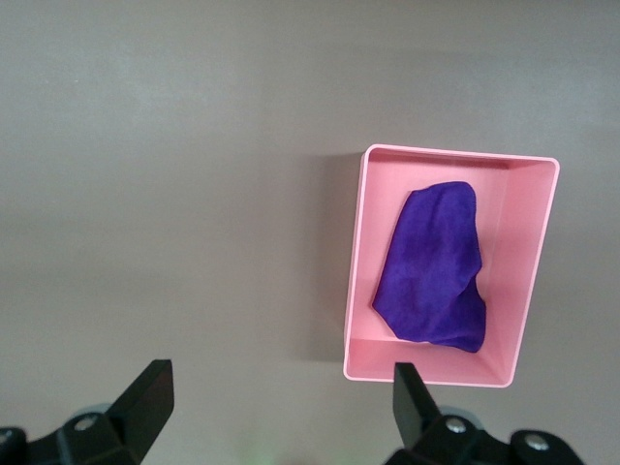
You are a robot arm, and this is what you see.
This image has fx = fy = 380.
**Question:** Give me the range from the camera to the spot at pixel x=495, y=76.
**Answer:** About 523 mm from the camera.

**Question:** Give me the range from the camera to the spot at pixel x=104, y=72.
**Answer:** About 518 mm from the camera.

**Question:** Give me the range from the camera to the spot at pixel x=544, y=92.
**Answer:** About 528 mm from the camera.

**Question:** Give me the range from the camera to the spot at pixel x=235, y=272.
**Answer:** About 587 mm from the camera.

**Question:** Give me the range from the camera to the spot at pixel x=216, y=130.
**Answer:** About 537 mm from the camera.

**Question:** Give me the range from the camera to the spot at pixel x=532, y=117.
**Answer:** About 536 mm from the camera.

